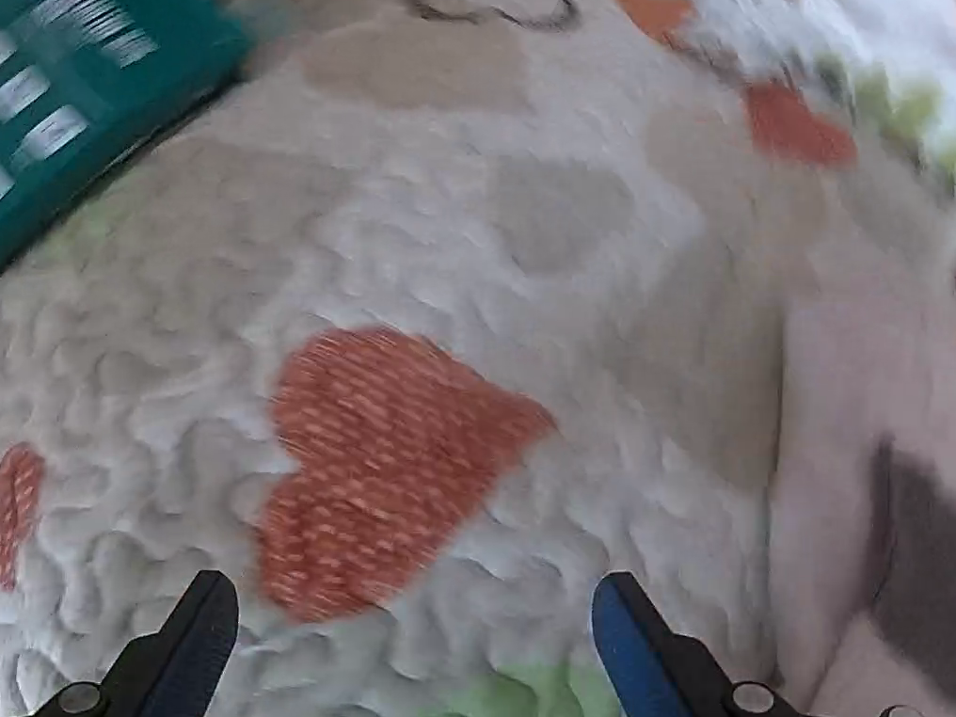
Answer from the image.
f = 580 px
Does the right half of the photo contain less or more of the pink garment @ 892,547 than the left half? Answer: more
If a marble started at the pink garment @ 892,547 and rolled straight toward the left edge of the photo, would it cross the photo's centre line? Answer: yes
